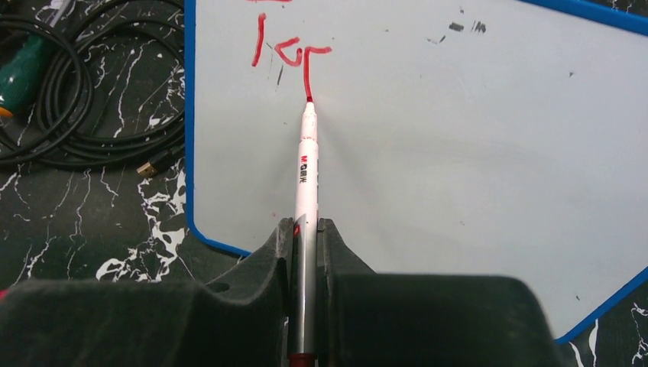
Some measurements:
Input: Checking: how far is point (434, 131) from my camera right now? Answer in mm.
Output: Approximately 175 mm
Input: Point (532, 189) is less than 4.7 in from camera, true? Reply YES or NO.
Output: NO
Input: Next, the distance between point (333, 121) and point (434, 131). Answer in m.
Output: Approximately 0.05 m
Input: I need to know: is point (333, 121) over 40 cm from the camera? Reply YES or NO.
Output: NO
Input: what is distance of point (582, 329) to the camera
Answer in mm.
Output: Approximately 235 mm
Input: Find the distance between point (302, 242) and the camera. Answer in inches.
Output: Approximately 5 in
